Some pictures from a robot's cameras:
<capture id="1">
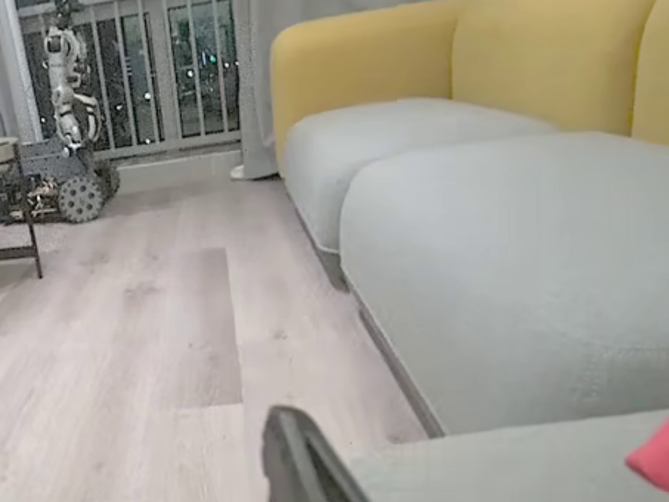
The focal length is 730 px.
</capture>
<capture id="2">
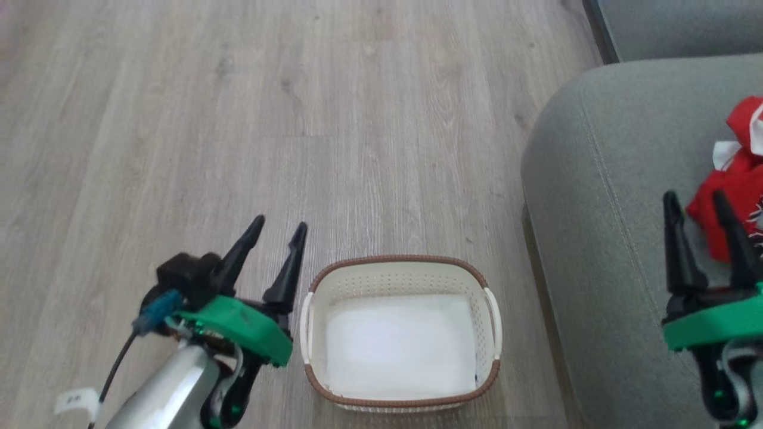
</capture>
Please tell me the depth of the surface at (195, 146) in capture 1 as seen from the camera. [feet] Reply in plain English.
From where the picture was taken, the surface at (195, 146) in capture 1 is about 12.8 feet away.
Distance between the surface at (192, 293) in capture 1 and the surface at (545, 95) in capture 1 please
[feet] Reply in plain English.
Between the surface at (192, 293) in capture 1 and the surface at (545, 95) in capture 1, the distance is 3.4 feet.
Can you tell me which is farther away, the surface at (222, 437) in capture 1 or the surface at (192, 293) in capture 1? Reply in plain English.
Comparing how far the surface at (222, 437) in capture 1 and the surface at (192, 293) in capture 1 are from the camera, the farther is the surface at (192, 293) in capture 1.
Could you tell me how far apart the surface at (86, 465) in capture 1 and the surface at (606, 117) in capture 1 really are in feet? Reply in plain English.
A straight line from the surface at (86, 465) in capture 1 to the surface at (606, 117) in capture 1 would be 4.5 feet long.
